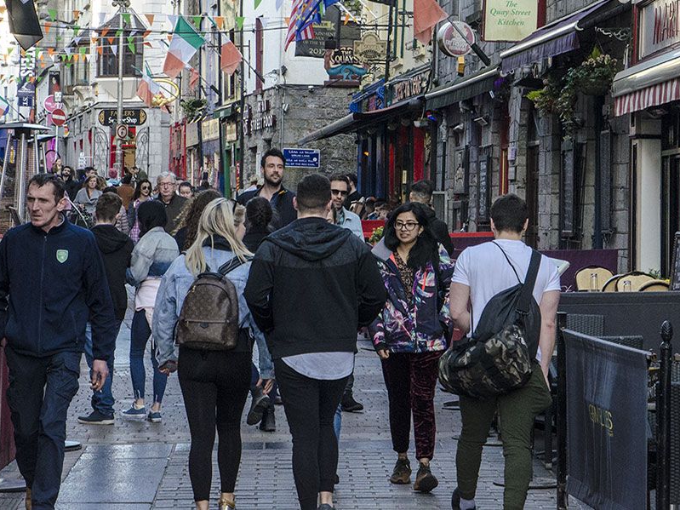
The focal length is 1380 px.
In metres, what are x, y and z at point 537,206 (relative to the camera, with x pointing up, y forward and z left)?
(0.80, 22.59, -3.25)

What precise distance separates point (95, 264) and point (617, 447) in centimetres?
280

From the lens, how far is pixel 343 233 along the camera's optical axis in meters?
6.82

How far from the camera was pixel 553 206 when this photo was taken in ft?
69.5

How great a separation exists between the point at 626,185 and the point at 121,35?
134 feet

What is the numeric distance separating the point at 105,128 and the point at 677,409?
71.2 m

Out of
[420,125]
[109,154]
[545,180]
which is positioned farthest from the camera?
[109,154]

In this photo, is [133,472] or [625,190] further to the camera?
[625,190]

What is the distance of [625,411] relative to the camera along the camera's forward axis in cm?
615

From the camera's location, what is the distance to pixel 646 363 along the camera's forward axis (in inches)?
230

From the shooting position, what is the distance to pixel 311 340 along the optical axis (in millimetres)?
6730

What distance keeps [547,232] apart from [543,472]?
12993 millimetres

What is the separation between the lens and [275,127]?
148 ft

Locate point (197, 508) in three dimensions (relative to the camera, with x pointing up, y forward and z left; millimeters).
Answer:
(-1283, 6985, 723)

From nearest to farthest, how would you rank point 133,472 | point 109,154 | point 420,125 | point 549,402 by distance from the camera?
1. point 549,402
2. point 133,472
3. point 420,125
4. point 109,154

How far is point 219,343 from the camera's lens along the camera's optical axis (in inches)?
267

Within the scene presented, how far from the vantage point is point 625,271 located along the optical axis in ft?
58.3

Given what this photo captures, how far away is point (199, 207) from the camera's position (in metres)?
8.52

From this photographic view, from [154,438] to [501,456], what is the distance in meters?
2.48

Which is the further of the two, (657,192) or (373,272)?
(657,192)

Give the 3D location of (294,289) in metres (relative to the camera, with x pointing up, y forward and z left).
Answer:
(-0.17, 6.74, 0.22)

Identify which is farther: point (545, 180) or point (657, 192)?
point (545, 180)

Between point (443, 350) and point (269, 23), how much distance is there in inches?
1544
